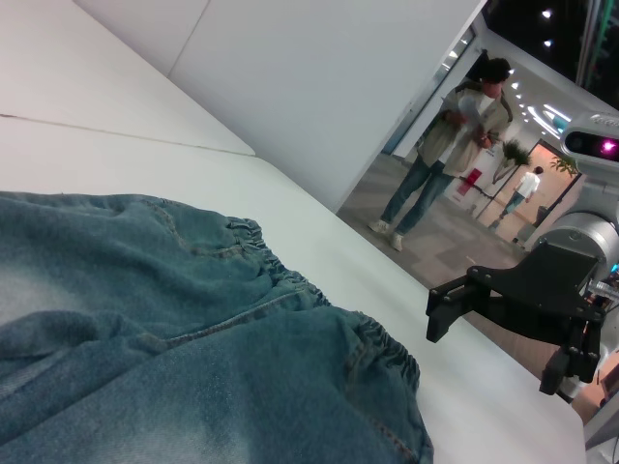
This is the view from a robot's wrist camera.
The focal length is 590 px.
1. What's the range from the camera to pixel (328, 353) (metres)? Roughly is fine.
0.42
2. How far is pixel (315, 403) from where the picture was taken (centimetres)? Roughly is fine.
38
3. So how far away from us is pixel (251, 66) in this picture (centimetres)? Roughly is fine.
91
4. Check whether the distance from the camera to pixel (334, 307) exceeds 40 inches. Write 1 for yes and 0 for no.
0
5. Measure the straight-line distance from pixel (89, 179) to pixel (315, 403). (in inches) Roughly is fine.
10
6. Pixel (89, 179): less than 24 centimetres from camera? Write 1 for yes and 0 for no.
0
